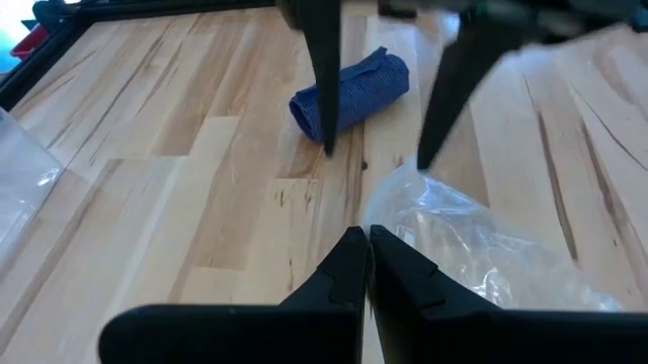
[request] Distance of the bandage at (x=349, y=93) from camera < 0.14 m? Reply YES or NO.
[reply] NO
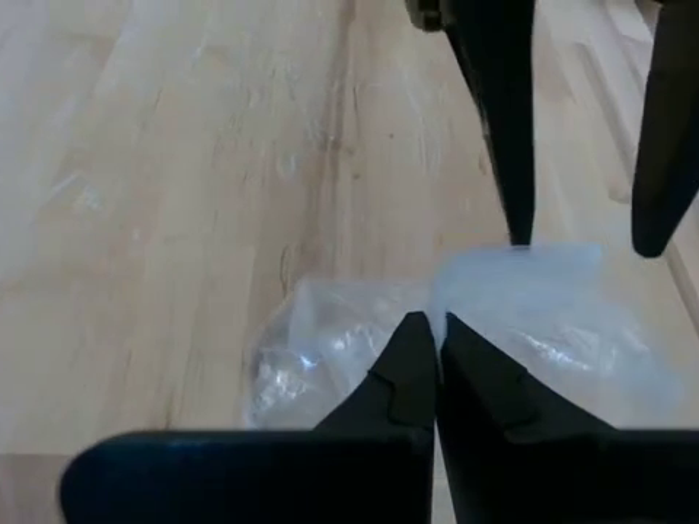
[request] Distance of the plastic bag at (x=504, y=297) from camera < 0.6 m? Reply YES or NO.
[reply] YES
